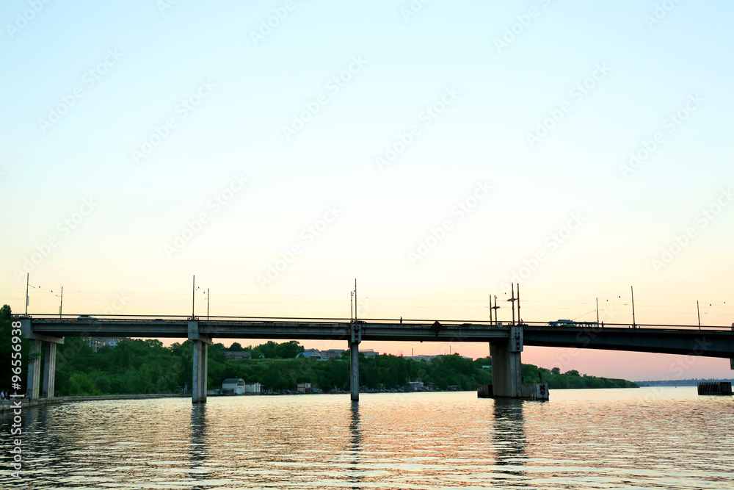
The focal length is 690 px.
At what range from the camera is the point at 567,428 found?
162 feet

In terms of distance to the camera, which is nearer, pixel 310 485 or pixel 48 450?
pixel 310 485

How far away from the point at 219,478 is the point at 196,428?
30484 millimetres

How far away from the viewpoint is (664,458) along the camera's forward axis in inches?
1177

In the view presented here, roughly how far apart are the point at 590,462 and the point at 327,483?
11597mm

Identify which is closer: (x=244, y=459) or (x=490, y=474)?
(x=490, y=474)

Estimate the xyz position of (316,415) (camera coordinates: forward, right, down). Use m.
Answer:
(76.94, -5.61, 19.00)

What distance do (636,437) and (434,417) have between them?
1227 inches

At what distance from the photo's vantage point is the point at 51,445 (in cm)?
3866

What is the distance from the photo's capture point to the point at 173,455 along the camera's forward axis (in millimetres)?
32875

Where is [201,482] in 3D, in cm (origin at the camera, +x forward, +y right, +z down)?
(2395, -575, 824)

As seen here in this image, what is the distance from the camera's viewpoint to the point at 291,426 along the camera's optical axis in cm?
5656

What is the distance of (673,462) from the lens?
93.1 feet

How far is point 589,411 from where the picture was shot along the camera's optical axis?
7956 centimetres

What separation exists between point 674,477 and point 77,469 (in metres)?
22.8

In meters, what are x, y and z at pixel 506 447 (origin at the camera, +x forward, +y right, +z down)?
(35.50, 7.16, 10.43)

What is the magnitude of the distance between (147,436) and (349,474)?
24321 mm

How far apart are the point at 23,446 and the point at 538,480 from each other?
2899 centimetres

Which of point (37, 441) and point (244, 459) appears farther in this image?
point (37, 441)

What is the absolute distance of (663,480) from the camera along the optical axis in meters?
23.4

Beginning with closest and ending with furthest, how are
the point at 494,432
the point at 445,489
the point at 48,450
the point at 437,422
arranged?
1. the point at 445,489
2. the point at 48,450
3. the point at 494,432
4. the point at 437,422

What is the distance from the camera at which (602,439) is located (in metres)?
39.6

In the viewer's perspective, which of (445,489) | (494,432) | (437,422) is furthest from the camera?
(437,422)
